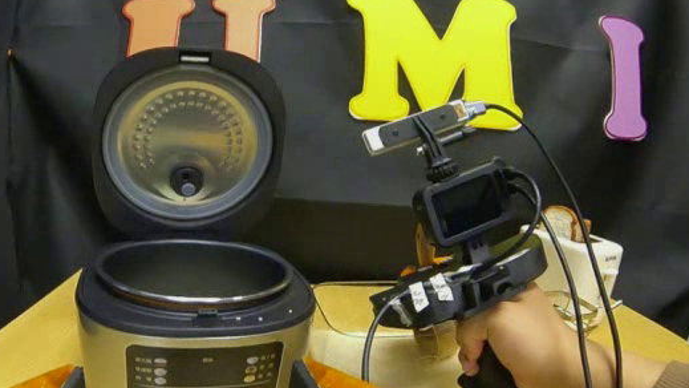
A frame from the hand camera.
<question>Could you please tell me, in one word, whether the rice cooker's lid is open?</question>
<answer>Yes</answer>
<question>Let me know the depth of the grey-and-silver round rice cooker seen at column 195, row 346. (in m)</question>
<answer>Close to 0.26 m.</answer>
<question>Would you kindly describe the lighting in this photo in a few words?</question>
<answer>Fairly bright indoor lighting</answer>
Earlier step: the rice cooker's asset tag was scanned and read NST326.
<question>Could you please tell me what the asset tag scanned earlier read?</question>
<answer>The asset tag read NST326.</answer>
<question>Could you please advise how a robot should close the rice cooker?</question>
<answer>Swing the lid down gently on its hinge and press until it is shut.</answer>
